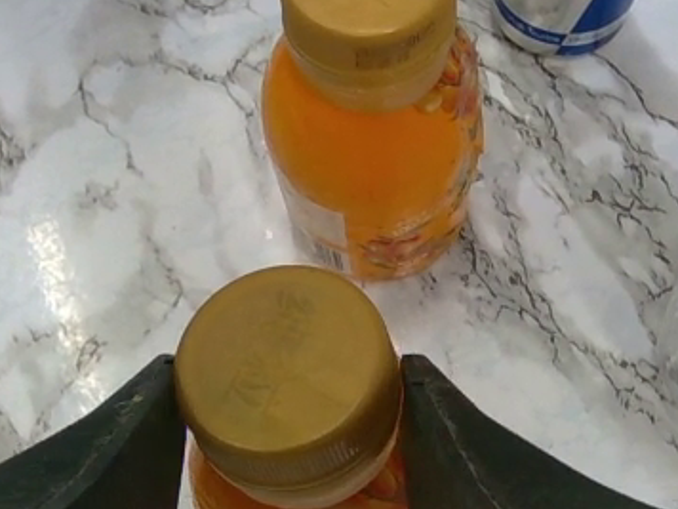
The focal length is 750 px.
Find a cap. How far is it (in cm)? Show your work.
Pixel: (286, 366)
Edge pixels: (184, 419), (389, 340)
Span in pixels = sqrt((389 - 184)^2 + (419 - 340)^2) = 220 px
Real span ≈ 3.7 cm
Depth = focal length * real span / span in pixels = 750 * 3.7 / 220 = 12.6 cm
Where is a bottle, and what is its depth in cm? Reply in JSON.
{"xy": [370, 82], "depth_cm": 16.8}
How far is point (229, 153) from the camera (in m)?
0.286
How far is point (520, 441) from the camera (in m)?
0.099
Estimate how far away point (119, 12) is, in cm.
31.5
